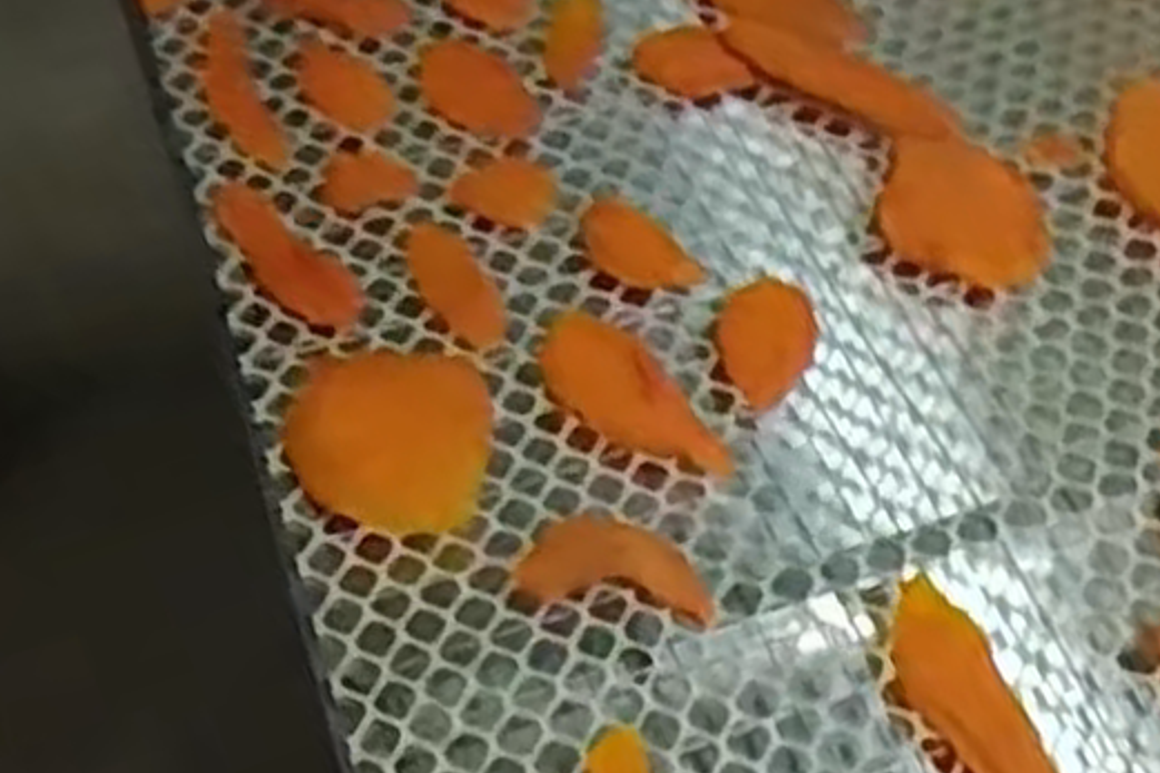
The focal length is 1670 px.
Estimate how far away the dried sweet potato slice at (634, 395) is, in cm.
71.2
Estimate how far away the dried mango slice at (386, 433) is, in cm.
70.9
